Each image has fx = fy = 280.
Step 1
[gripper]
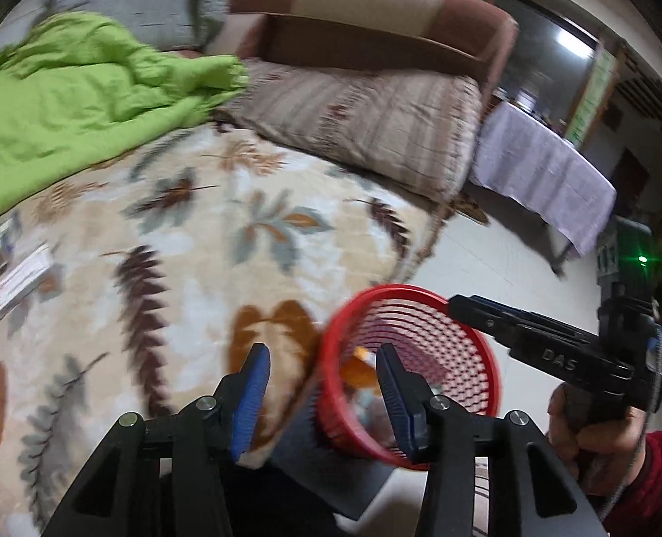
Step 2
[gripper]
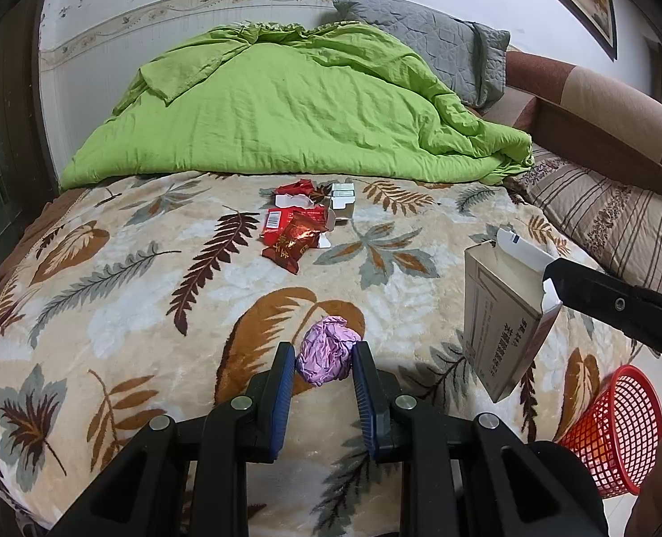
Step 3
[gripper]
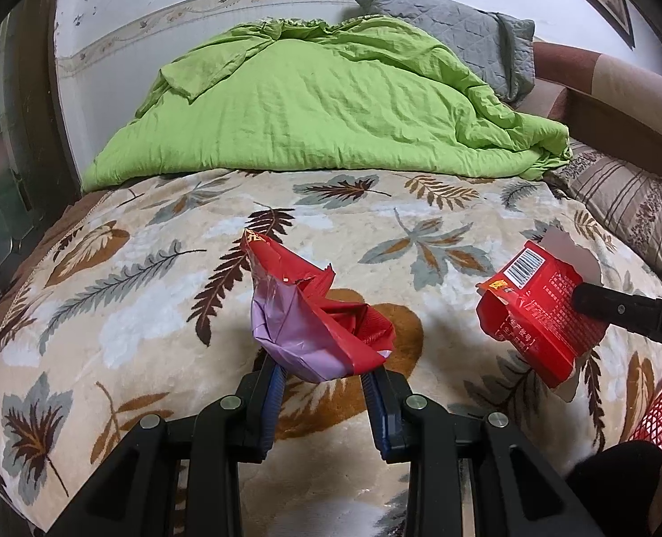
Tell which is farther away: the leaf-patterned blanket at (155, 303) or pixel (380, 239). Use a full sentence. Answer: Of the pair the leaf-patterned blanket at (155, 303) and pixel (380, 239), the one farther out is pixel (380, 239).
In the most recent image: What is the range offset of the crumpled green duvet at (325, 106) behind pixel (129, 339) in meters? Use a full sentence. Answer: The extra depth of the crumpled green duvet at (325, 106) over pixel (129, 339) is 0.345 m.
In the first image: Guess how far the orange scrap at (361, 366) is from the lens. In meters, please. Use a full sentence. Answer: The estimated depth of the orange scrap at (361, 366) from the camera is 0.328 m.
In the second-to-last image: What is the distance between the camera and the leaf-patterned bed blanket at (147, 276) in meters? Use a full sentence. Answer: From the lens, the leaf-patterned bed blanket at (147, 276) is about 0.272 m away.
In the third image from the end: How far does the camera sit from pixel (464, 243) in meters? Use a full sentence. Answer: Measured from the camera, pixel (464, 243) is 1.299 m away.
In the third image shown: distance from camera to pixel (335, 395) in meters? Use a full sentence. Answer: Pixel (335, 395) lies at roughly 0.166 m from the camera.
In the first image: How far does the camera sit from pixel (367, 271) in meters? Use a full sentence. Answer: The distance from the camera to pixel (367, 271) is 0.350 m.
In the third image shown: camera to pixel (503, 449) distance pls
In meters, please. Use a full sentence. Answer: Relative to the camera, pixel (503, 449) sits at a depth of 0.050 m.
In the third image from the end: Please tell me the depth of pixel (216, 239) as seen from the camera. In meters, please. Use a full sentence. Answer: The estimated depth of pixel (216, 239) from the camera is 0.305 m.
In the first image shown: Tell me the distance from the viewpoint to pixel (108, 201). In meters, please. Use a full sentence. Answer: The range from the camera to pixel (108, 201) is 0.308 m.
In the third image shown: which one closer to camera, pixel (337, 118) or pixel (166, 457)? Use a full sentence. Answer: Of pixel (337, 118) and pixel (166, 457), the lower depth value goes to pixel (166, 457).
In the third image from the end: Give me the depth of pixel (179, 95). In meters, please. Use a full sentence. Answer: The scene depth at pixel (179, 95) is 0.481 m.
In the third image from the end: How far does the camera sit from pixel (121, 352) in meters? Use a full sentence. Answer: In camera coordinates, pixel (121, 352) has a depth of 0.182 m.
